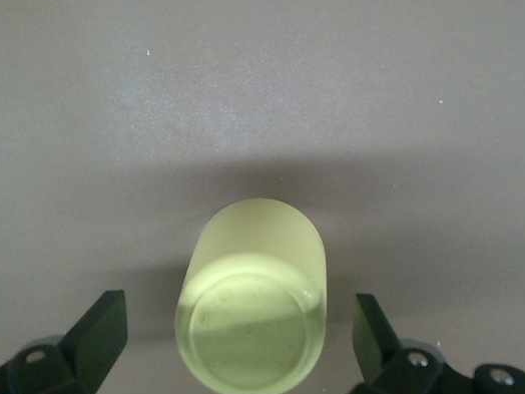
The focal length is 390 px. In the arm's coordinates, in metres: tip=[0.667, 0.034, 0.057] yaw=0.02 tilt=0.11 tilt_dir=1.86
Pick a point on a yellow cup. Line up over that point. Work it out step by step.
Yellow cup: pixel (251, 301)
Spot straight below the gripper: (243, 303)
Offset right in the image ≈ 0.005 m
Offset up in the image ≈ 0.010 m
Image right, in the arm's axes = (cos(yaw), sin(yaw)) = (cos(0.02), sin(0.02)) = (1.000, 0.020)
Image up, in the arm's axes = (-sin(yaw), cos(yaw)) = (-0.020, 1.000)
Move = offset right × image right + offset up × image up = 0.005 × (1.000, 0.020) + 0.010 × (-0.020, 1.000) = (0.005, 0.010) m
Target = tip + move = (0.667, 0.034) + (0.005, 0.010) = (0.672, 0.044) m
Length of the move = √(0.005² + 0.010²) = 0.011 m
Lined up to begin with (within 0.02 m)? 0.011 < 0.02, so yes
